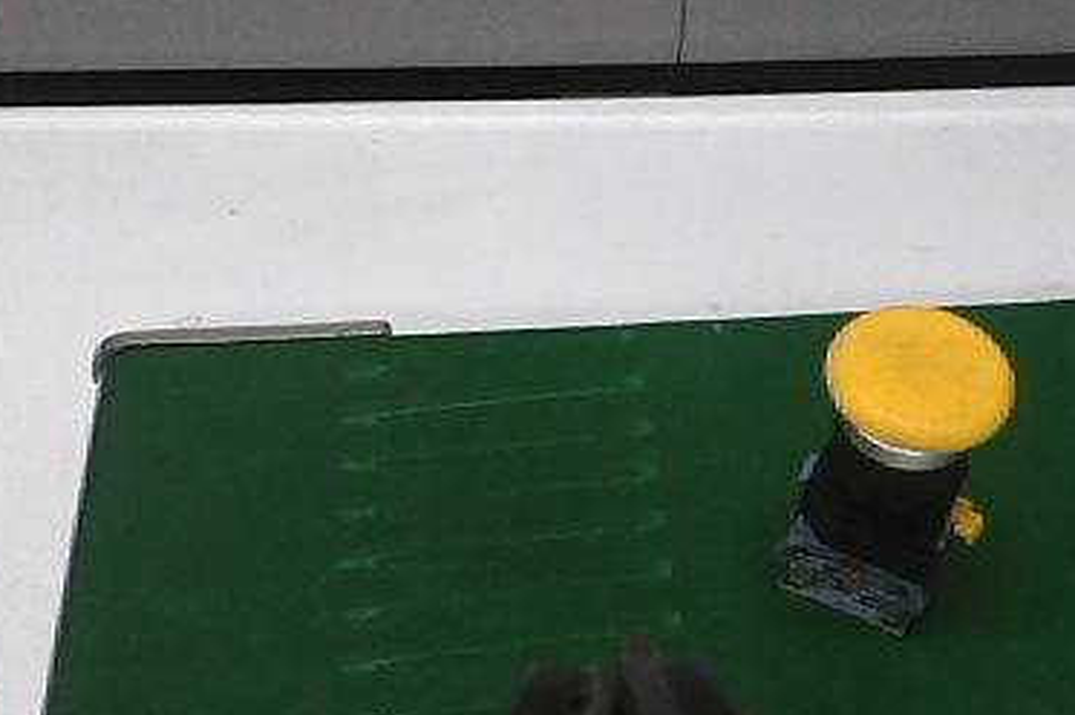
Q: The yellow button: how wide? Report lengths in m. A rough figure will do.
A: About 0.04 metres
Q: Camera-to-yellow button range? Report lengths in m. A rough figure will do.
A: About 0.29 metres
